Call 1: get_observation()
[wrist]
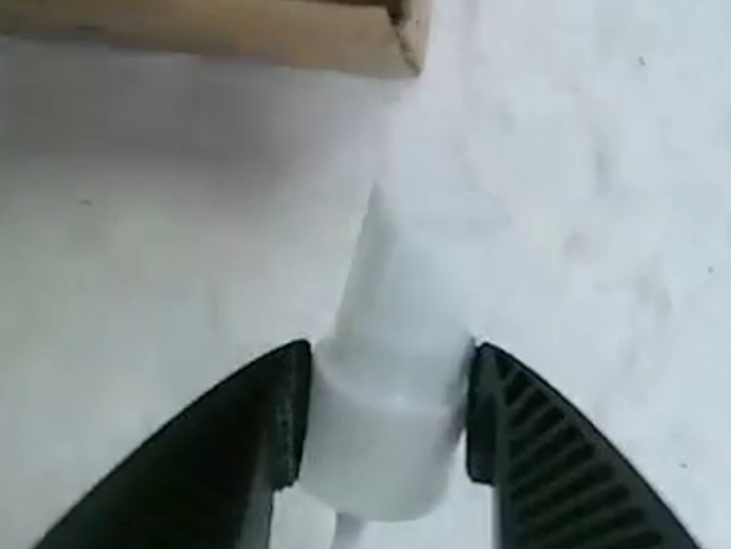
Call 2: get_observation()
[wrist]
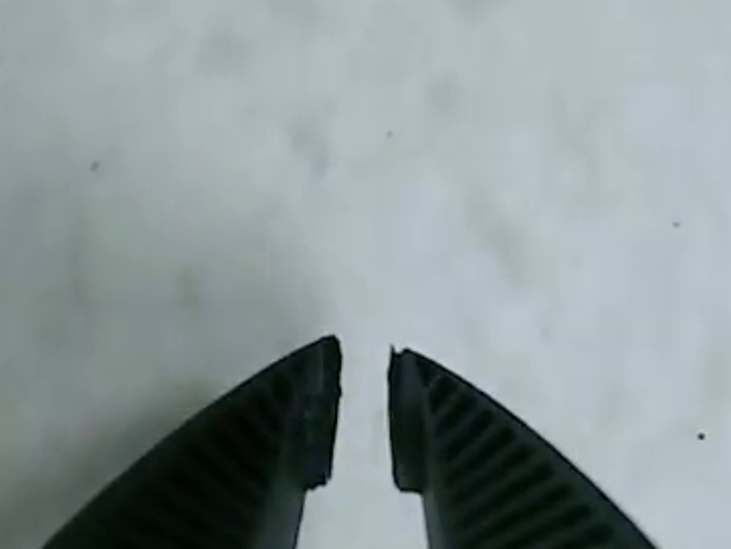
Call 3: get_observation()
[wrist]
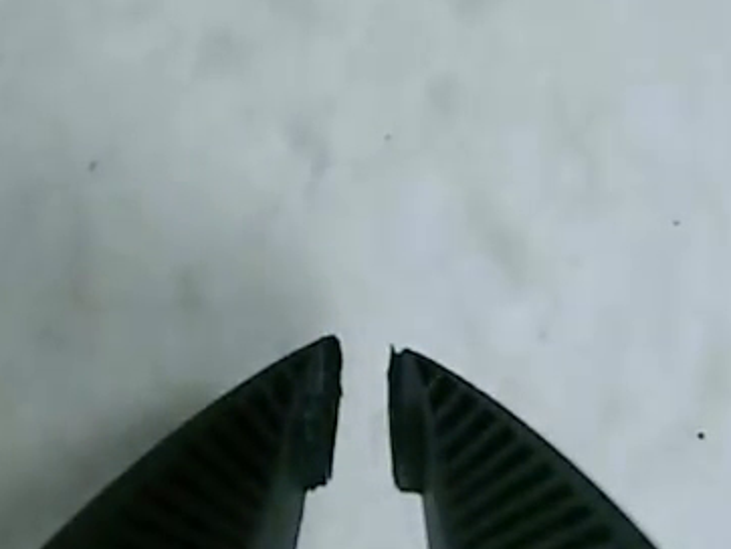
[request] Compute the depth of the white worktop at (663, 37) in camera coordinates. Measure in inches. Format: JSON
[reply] {"estimate_in": 6.7}
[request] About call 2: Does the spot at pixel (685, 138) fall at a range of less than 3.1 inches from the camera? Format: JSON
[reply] {"estimate": false}
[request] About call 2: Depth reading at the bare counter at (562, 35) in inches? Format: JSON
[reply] {"estimate_in": 6.5}
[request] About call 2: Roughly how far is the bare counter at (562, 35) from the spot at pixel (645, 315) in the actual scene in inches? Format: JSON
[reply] {"estimate_in": 2.1}
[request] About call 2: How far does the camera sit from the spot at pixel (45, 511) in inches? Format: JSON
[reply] {"estimate_in": 5.3}
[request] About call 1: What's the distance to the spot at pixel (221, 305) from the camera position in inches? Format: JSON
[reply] {"estimate_in": 8.4}
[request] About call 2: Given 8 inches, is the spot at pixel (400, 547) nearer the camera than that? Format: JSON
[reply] {"estimate": true}
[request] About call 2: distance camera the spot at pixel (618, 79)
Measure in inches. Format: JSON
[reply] {"estimate_in": 6.6}
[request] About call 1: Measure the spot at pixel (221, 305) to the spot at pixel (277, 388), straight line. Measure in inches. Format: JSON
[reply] {"estimate_in": 3.5}
